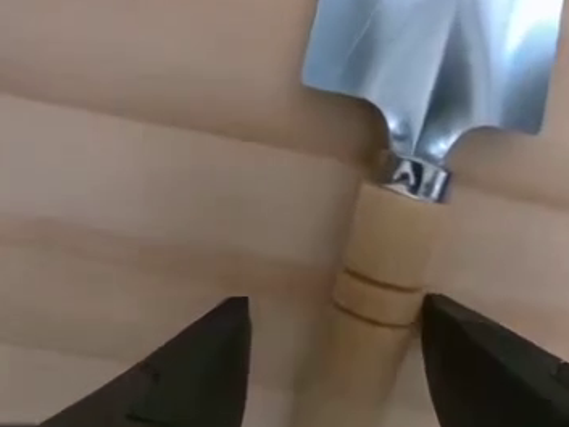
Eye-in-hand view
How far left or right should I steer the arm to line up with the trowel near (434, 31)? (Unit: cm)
Right 1.7 centimetres
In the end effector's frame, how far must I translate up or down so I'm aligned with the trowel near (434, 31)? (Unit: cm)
Up 5.6 centimetres
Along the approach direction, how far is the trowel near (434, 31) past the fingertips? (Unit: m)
0.009 metres
